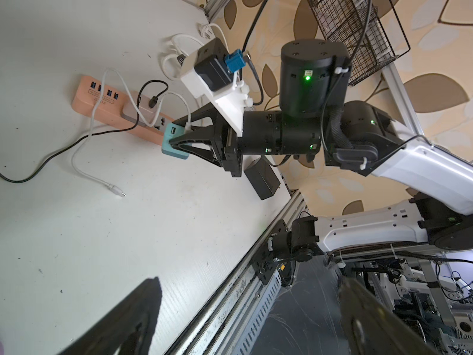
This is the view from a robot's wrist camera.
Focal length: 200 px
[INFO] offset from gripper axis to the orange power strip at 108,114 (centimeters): left 22.7 and up 2.9
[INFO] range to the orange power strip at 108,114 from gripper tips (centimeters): 34.9
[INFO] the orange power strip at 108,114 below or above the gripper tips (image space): above
